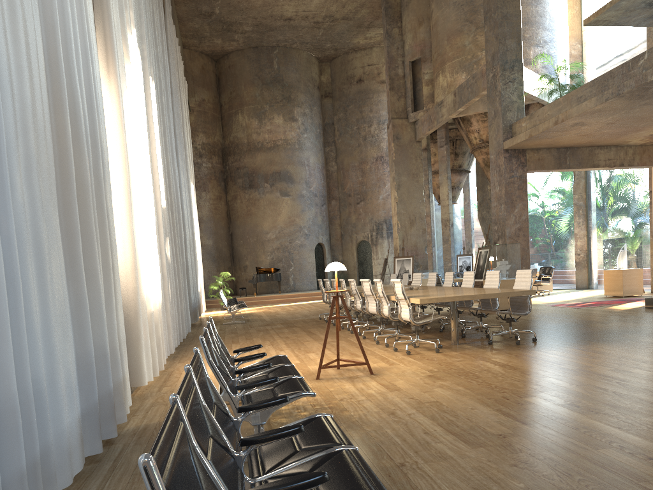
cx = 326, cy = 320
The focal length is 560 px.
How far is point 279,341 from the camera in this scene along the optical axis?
33.2 ft

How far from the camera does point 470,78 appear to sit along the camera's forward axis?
1569cm

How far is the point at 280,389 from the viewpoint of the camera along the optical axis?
3888 millimetres

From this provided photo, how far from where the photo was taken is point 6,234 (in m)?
2.46

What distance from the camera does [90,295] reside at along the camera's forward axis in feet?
13.0

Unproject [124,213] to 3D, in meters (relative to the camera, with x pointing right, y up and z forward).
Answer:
(-2.13, 1.13, 5.92)

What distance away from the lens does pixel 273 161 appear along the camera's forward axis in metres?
25.9

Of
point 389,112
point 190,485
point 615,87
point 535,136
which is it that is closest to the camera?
point 190,485

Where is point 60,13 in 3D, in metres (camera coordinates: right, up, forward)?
(-1.78, 2.06, 3.75)

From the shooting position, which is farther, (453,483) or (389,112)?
(389,112)

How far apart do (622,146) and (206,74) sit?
1895 cm

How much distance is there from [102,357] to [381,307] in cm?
540

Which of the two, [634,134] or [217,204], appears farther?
[217,204]

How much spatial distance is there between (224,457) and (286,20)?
24526 millimetres

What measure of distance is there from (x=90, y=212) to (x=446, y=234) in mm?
17264

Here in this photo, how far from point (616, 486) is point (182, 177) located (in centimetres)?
1363

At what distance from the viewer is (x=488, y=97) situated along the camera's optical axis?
14179mm

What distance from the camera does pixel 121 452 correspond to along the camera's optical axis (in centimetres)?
399

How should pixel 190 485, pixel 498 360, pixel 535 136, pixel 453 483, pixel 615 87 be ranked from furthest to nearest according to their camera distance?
1. pixel 535 136
2. pixel 615 87
3. pixel 498 360
4. pixel 453 483
5. pixel 190 485

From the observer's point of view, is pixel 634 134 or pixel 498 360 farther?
pixel 634 134

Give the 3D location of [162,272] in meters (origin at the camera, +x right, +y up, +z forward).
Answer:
(-2.50, 0.73, 8.53)

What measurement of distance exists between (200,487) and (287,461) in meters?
0.92

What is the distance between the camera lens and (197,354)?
2785mm
